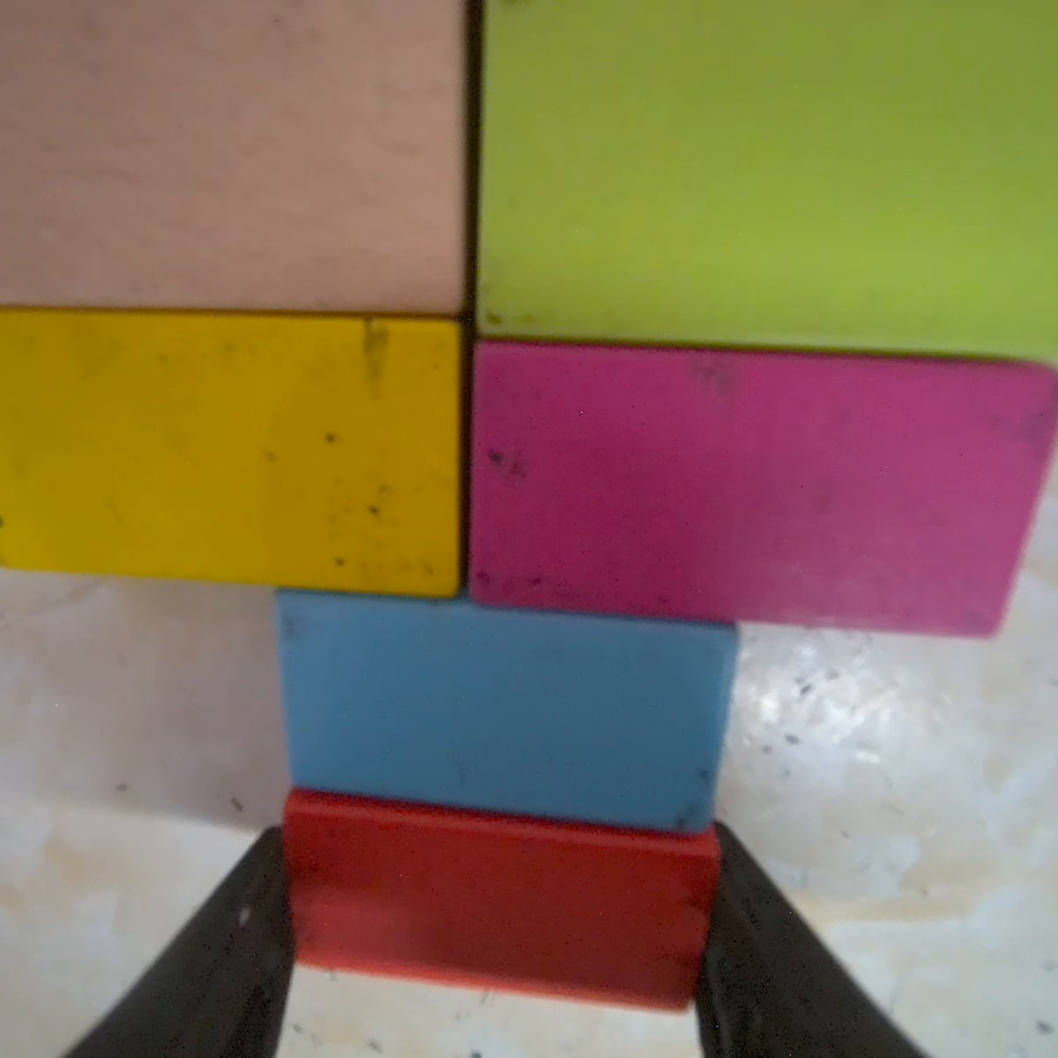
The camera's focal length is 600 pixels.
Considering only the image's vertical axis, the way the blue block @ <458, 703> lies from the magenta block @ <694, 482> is down.
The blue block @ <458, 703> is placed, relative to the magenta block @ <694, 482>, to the left in this shot.
